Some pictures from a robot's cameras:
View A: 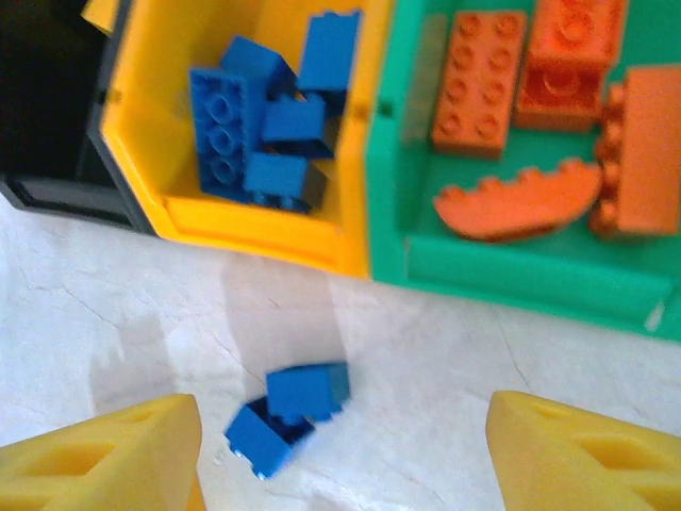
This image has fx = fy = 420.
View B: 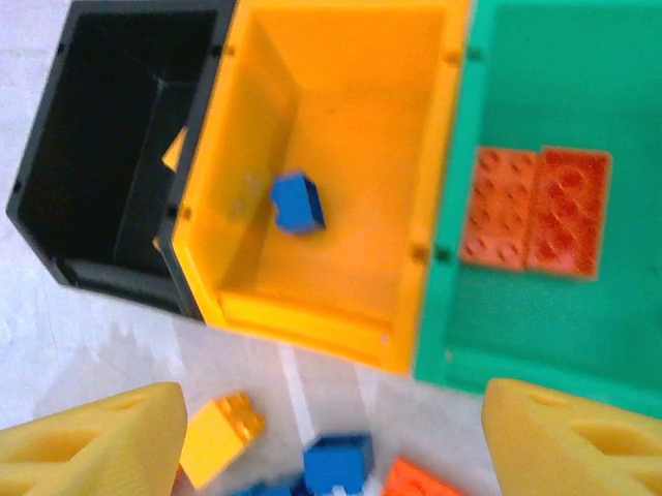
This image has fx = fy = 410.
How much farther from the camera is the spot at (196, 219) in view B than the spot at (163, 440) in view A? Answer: 0.124 metres
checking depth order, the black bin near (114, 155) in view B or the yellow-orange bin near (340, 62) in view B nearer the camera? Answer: the yellow-orange bin
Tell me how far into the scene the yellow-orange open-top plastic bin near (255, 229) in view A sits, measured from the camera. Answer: 0.194 metres
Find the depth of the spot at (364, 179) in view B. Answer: 0.259 metres
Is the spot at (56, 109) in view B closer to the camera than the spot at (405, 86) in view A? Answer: no
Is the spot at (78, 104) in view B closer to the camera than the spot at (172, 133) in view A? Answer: no
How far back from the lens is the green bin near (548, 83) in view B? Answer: 0.217 metres
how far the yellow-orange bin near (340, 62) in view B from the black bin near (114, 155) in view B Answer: 0.176 metres
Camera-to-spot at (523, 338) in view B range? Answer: 0.217 metres
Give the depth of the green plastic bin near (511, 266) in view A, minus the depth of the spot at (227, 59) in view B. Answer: -0.057 metres
